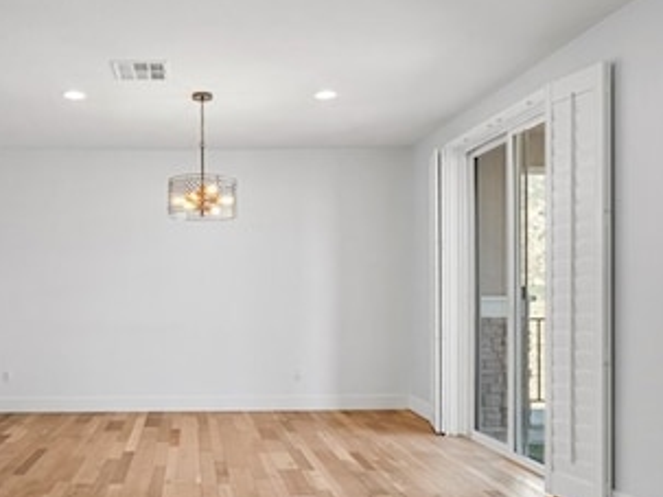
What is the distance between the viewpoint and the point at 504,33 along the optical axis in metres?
4.37

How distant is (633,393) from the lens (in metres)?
3.87

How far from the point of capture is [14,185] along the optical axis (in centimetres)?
661

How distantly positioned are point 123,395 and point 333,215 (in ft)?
9.86

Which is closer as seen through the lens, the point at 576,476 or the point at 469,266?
the point at 576,476

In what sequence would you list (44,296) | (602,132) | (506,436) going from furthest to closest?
(44,296)
(506,436)
(602,132)

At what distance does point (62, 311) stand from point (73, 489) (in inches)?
123

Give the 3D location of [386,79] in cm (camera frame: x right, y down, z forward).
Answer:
(36, -123, 511)

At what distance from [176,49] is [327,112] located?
6.51 ft

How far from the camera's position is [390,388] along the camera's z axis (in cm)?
727

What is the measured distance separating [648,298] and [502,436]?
7.58 ft

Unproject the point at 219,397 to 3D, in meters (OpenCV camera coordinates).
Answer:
(-1.21, 1.61, 6.88)

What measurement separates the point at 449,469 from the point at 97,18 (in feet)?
12.6

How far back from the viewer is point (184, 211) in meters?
4.62

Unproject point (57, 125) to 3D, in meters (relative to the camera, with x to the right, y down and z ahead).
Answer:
(-2.54, -1.15, 5.81)

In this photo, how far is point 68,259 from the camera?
21.9 feet

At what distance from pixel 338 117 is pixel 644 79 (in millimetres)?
2688

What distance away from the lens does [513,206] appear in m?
5.48

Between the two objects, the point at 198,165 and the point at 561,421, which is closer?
the point at 561,421

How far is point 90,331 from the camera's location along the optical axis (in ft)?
21.9

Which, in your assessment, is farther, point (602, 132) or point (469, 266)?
point (469, 266)

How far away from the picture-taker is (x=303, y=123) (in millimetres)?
6242

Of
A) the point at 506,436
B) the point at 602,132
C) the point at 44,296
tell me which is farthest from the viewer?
the point at 44,296
